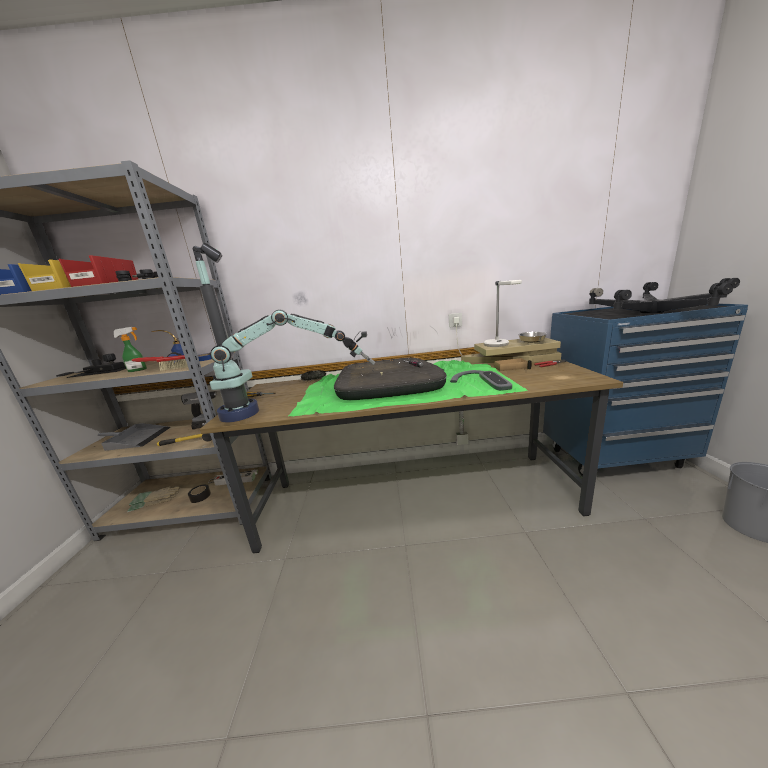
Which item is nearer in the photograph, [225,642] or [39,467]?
[225,642]

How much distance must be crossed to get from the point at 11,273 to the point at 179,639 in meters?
1.854

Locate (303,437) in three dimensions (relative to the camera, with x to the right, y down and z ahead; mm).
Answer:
(-576, 382, 2045)

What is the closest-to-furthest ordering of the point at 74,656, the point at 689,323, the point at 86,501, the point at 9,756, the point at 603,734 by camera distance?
the point at 603,734, the point at 9,756, the point at 74,656, the point at 689,323, the point at 86,501

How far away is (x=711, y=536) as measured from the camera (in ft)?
4.287

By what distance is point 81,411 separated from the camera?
1.727m

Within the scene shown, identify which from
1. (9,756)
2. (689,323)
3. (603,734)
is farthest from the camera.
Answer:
(689,323)

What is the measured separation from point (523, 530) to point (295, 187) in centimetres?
217.6

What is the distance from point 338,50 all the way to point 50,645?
292.7 centimetres

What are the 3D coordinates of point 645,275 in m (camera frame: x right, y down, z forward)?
(1.632, -0.677, 1.786)

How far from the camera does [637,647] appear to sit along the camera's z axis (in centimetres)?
95.7

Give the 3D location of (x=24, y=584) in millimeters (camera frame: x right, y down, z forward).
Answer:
(-1723, 961, 1371)

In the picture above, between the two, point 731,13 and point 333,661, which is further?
point 731,13

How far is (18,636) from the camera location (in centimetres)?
120.3

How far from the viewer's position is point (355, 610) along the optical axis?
1162 millimetres

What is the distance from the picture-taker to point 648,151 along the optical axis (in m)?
1.581

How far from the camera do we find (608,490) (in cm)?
163.8

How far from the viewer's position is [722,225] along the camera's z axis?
4.954 ft

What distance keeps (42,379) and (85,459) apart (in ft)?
1.622

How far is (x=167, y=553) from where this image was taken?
5.044 feet

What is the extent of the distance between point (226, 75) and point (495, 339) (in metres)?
1.940

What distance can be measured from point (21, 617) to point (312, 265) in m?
2.161
